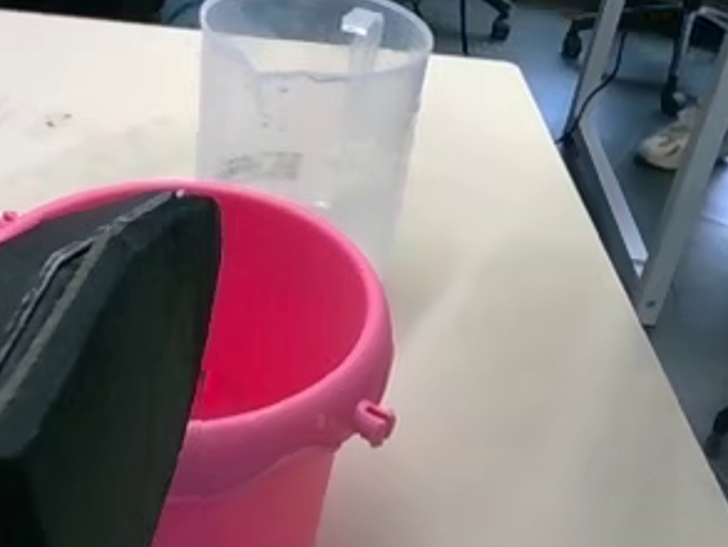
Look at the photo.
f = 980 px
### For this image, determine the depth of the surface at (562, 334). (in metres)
approximately 0.411 m

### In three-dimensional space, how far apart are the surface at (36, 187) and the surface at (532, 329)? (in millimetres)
approximately 232 mm

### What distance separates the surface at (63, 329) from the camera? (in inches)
approximately 2.8 in

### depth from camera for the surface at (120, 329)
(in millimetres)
approximately 76 mm

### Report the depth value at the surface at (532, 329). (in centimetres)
approximately 41.3 cm

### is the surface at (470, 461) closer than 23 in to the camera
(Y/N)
Y

